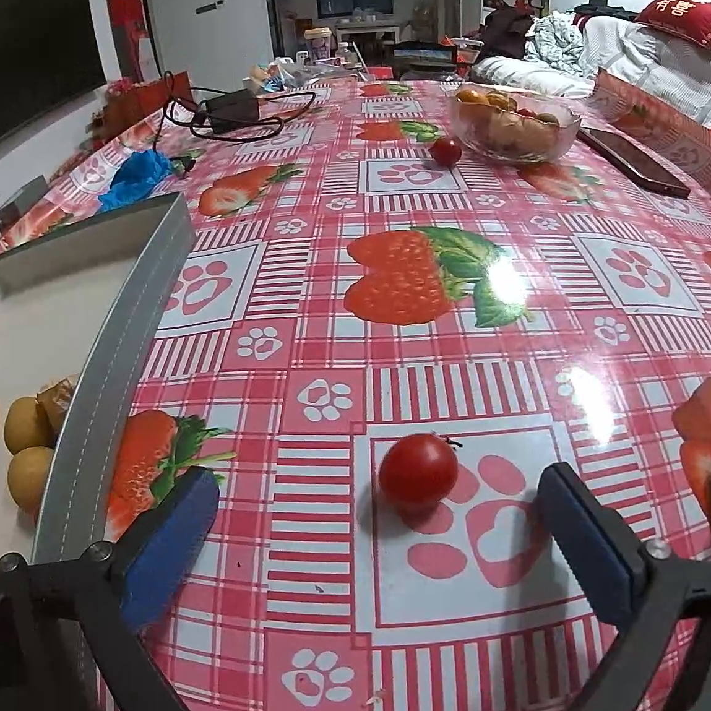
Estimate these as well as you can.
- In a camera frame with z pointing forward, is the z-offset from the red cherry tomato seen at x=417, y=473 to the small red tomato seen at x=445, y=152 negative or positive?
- positive
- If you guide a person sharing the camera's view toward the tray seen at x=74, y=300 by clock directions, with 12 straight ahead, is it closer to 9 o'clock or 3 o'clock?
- 9 o'clock
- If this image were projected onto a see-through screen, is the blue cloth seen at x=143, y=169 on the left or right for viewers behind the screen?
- right
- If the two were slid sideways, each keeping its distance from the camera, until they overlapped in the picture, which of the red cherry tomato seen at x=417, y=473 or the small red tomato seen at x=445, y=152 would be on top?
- the red cherry tomato
